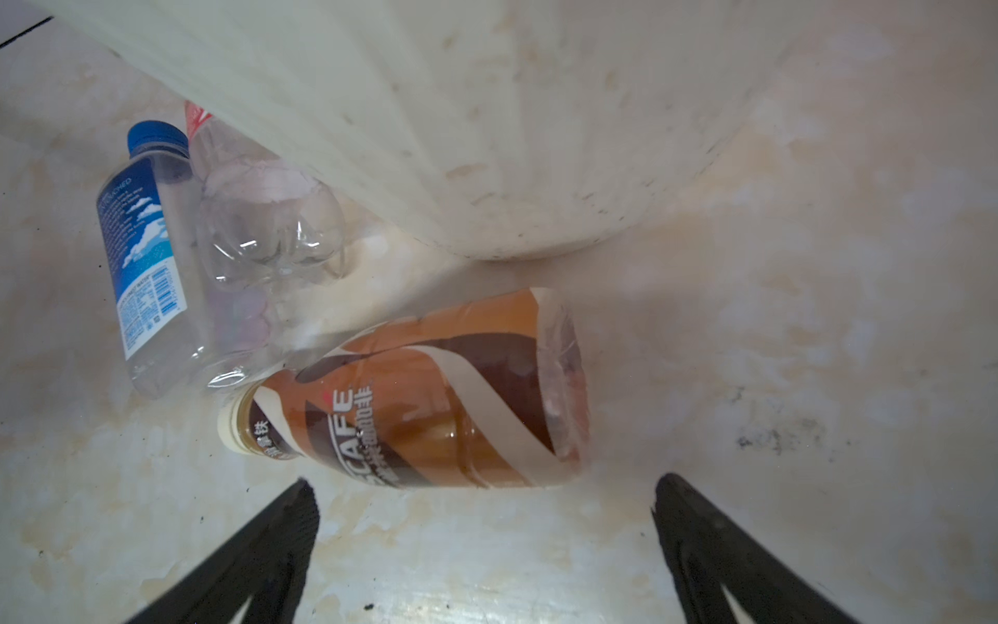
[request] how far is the blue-capped bottle away from the gripper tips
I need it in millimeters. Just the number.
[reply] 143
